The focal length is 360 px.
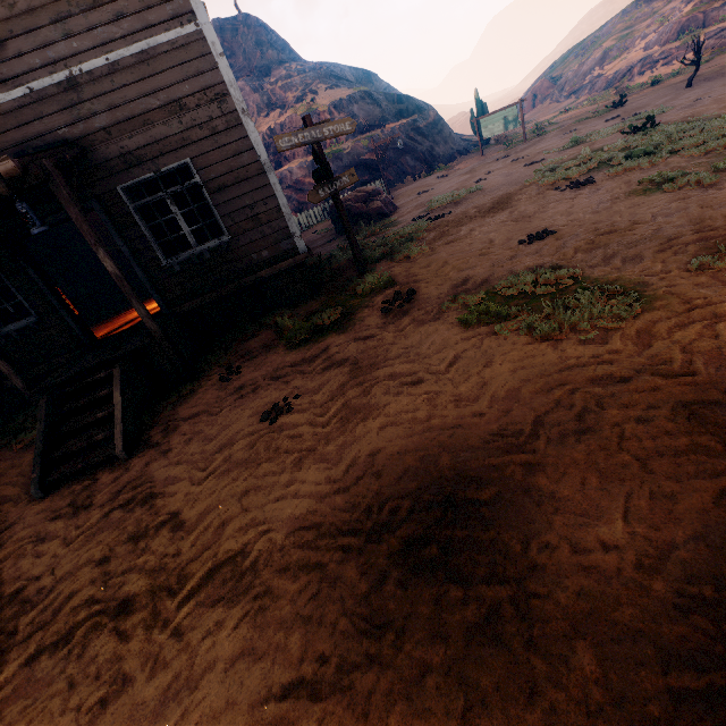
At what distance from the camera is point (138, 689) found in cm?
217

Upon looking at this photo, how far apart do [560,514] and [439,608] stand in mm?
925

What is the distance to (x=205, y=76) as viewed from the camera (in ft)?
20.8

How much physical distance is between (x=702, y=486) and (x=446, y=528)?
147cm

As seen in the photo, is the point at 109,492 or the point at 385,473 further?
the point at 109,492

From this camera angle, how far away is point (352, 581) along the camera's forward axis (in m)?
2.28

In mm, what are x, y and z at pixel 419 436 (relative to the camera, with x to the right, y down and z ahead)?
(493, 642, 3188)

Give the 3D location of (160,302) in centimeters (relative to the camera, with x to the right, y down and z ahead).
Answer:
(-414, -124, 743)

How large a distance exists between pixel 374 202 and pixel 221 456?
13.6 m

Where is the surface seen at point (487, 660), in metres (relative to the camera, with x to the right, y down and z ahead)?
(0.59, 1.41, 1.72)

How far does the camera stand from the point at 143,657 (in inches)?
92.0

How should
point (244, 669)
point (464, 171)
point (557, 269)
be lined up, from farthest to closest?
1. point (464, 171)
2. point (557, 269)
3. point (244, 669)

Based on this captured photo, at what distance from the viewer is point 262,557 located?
2.68 meters

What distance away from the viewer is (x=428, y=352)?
14.5 ft

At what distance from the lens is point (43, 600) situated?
311 cm

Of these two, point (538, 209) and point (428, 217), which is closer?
point (538, 209)

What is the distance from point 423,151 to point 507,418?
87.2 feet

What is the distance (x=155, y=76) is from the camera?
6.18 meters

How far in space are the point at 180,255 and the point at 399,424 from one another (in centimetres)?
617

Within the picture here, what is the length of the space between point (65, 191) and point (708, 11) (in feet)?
139

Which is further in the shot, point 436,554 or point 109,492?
point 109,492

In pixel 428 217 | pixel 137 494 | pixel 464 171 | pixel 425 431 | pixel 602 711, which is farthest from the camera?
pixel 464 171

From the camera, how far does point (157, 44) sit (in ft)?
19.8
